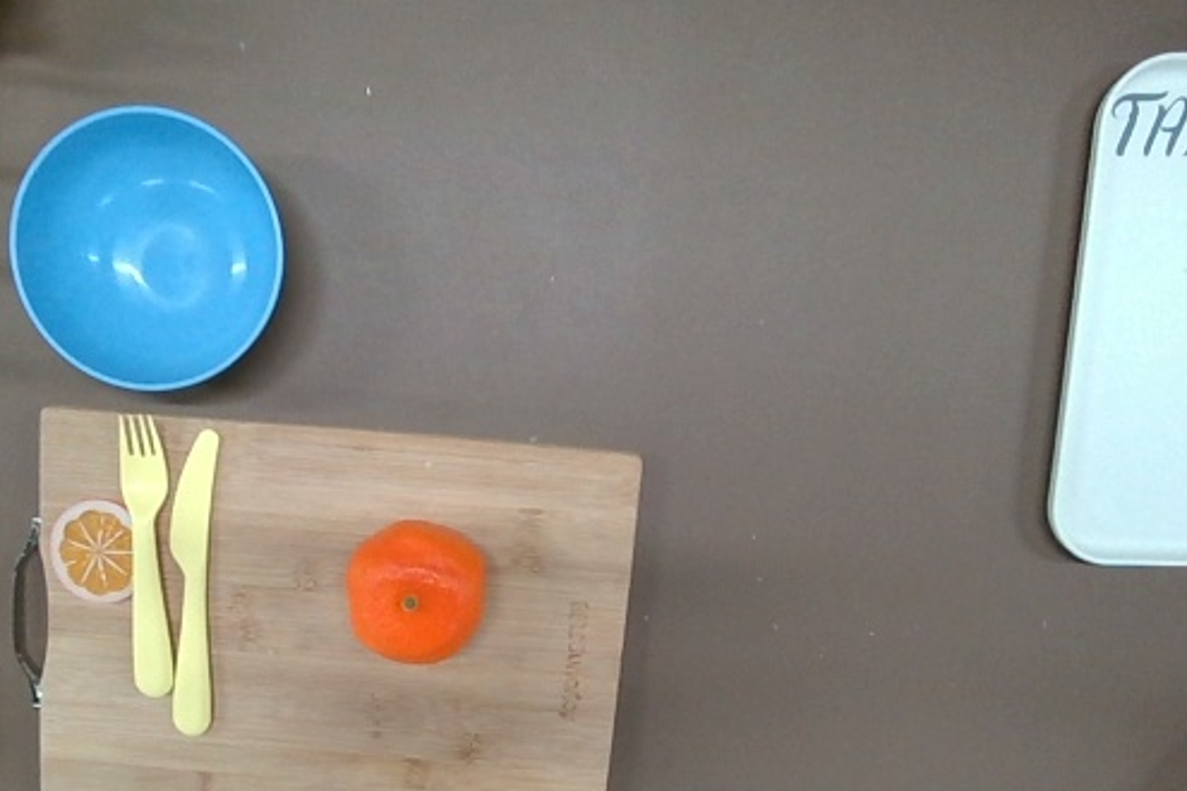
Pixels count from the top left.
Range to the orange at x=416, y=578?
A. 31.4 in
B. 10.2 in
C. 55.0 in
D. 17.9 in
D. 17.9 in
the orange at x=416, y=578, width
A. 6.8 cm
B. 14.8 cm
A. 6.8 cm
